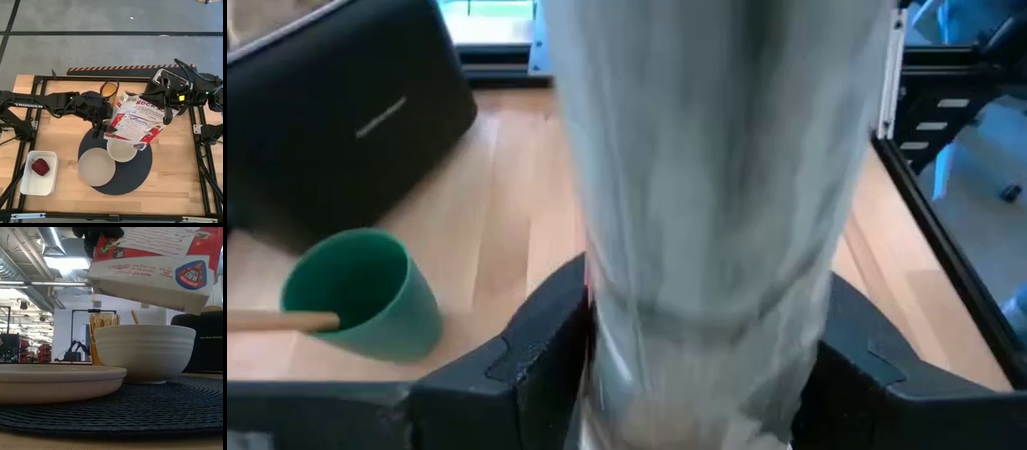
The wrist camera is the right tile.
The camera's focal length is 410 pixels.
Query: Relative to my fingertips, how far to the side is the spoon at (278, 321)? Give it in mm.
Result: left: 206 mm
Query: need the TCP aimed at the spoon at (278, 321), camera frame up or down?
Result: down
Query: how far ahead of the gripper tips is the spoon at (278, 321) along its axis
Give it in mm.
Result: about 94 mm
